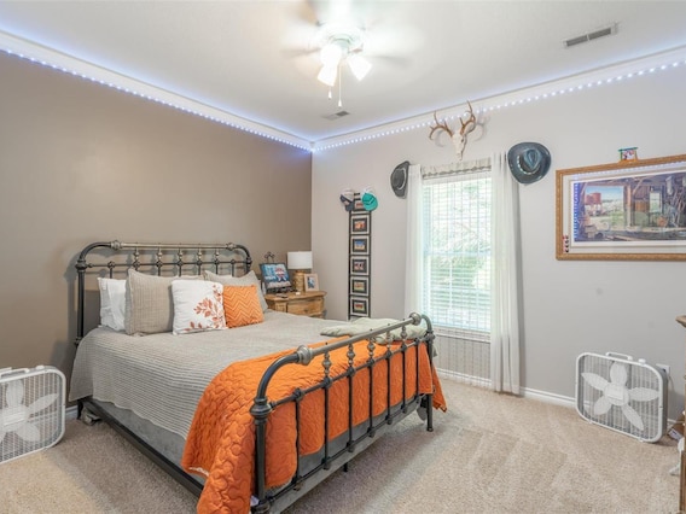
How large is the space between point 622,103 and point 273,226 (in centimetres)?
344

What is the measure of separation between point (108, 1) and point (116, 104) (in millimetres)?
1043

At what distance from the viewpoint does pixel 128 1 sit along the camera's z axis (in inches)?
83.4

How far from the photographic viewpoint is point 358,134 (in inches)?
175

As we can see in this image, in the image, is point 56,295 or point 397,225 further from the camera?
point 397,225

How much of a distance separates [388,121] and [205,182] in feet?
6.88

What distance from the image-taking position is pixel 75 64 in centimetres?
272

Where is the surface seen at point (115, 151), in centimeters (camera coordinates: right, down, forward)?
(-191, -88, 299)

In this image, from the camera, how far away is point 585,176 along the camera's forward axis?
122 inches

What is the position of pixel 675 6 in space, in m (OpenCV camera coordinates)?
(1.98, -1.50, 2.28)

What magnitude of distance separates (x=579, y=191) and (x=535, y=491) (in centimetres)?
232

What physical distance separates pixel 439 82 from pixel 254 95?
1.69 metres

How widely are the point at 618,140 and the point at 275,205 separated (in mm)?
3312

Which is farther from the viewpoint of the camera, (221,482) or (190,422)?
(190,422)

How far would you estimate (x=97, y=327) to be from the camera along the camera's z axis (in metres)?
2.83

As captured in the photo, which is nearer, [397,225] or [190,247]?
[190,247]

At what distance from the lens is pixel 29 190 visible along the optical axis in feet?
8.34

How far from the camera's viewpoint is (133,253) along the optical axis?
3100 millimetres

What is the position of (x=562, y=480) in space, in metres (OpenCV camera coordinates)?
(1.23, 1.26, 2.12)

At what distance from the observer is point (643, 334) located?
2.91 metres

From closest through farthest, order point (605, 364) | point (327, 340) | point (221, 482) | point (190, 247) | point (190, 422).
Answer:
point (221, 482) → point (190, 422) → point (327, 340) → point (605, 364) → point (190, 247)

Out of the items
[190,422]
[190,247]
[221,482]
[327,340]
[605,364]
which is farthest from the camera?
[190,247]

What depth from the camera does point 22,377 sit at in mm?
2221
